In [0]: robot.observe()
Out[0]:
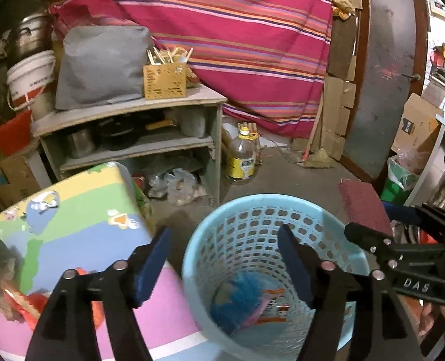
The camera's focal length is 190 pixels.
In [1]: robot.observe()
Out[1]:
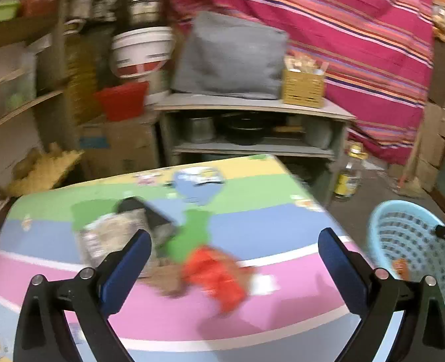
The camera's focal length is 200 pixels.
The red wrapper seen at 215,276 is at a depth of 8.0 inches.
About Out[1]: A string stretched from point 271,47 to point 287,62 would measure 3.4 inches.
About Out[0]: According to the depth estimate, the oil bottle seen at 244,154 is 41.5 inches from the camera.
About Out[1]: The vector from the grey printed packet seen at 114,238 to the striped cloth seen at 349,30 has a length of 52.0 inches.
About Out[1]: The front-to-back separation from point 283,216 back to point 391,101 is 22.7 inches.
